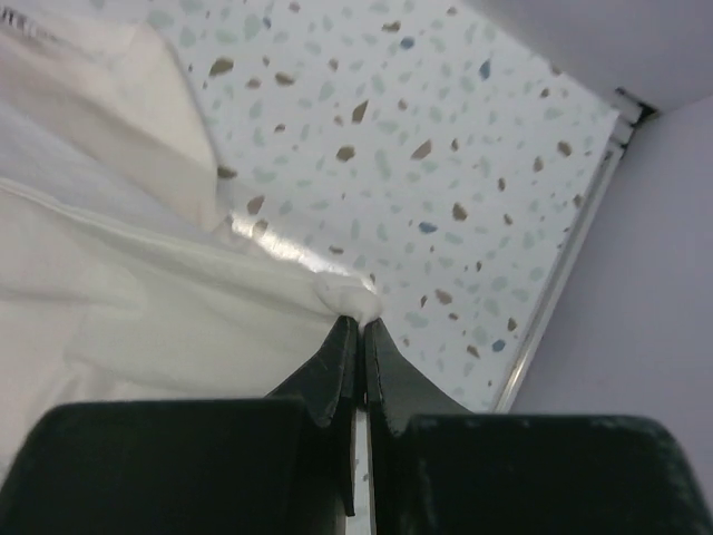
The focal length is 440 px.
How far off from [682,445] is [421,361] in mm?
219

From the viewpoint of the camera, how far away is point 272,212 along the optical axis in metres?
0.41

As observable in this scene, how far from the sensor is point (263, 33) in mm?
417

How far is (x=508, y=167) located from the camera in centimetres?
47.0

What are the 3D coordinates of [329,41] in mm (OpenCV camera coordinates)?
(-36, -230, 431)

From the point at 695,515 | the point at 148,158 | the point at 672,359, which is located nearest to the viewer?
the point at 695,515

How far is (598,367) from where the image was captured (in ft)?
1.38

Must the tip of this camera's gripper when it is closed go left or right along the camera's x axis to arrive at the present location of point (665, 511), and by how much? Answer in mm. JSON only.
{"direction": "right", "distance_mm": 22}

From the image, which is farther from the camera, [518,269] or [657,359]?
[518,269]

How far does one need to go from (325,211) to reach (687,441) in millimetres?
348

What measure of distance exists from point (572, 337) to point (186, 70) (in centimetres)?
47.1

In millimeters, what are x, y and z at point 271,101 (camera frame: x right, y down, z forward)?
(-90, -165, 417)

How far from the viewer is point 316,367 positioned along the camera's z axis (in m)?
0.10

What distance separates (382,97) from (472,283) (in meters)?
0.21

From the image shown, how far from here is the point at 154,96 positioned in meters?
0.39

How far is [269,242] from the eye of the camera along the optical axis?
0.41m

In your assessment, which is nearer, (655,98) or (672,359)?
(672,359)

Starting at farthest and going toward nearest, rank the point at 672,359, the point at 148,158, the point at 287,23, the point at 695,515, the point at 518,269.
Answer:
1. the point at 518,269
2. the point at 287,23
3. the point at 148,158
4. the point at 672,359
5. the point at 695,515

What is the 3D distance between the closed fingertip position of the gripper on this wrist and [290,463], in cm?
11.5

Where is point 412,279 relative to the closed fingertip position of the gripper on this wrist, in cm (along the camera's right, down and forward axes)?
(4.9, -1.3, 29.4)

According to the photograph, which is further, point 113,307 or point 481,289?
point 481,289

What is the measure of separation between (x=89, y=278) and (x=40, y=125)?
171mm

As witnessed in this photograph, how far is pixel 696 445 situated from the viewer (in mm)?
311

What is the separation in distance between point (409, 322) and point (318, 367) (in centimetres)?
34.9

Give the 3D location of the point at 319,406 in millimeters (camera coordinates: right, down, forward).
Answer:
(-8, 23, 76)

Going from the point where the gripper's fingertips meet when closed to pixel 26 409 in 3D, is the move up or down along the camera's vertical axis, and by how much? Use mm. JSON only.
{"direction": "down", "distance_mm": 85}

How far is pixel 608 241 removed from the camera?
495 mm
